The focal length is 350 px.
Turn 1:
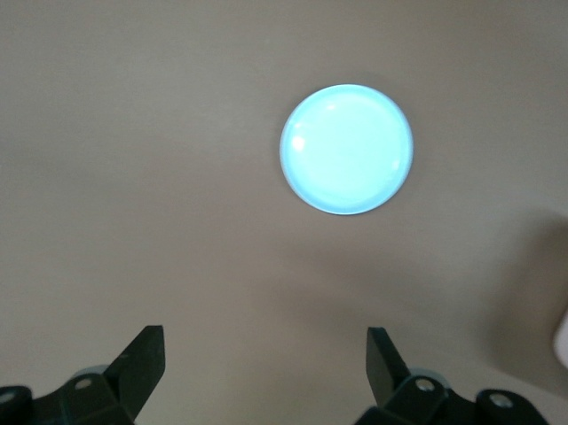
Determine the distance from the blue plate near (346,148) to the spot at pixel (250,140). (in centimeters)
14.3
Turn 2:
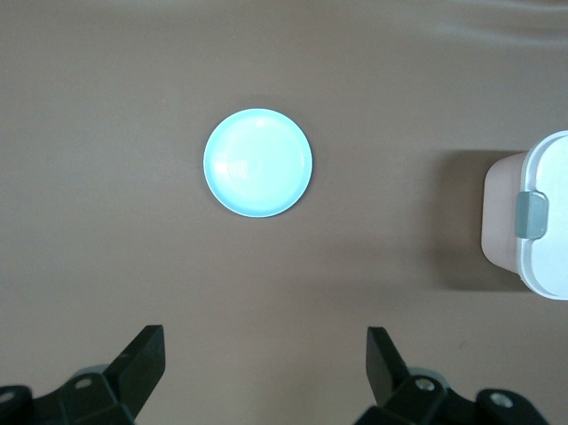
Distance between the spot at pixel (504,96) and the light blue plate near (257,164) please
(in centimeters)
46.0
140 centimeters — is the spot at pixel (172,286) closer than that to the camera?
yes
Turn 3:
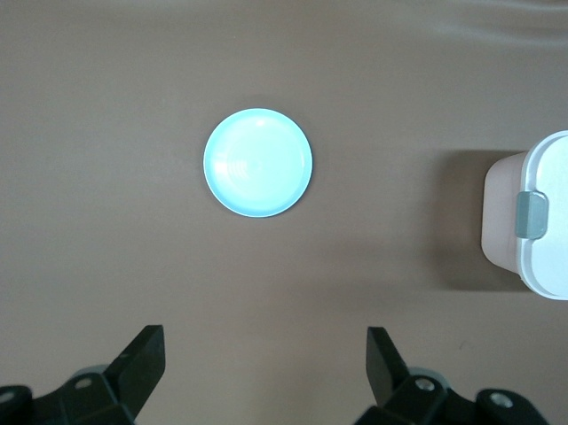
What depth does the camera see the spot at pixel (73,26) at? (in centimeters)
58.3
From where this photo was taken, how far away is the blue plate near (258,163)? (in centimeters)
59.8
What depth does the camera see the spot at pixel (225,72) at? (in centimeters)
59.5
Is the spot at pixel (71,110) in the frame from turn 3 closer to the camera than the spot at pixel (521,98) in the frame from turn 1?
no
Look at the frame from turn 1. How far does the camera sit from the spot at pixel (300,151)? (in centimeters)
50.7
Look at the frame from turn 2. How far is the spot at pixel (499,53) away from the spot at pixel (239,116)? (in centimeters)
47.7
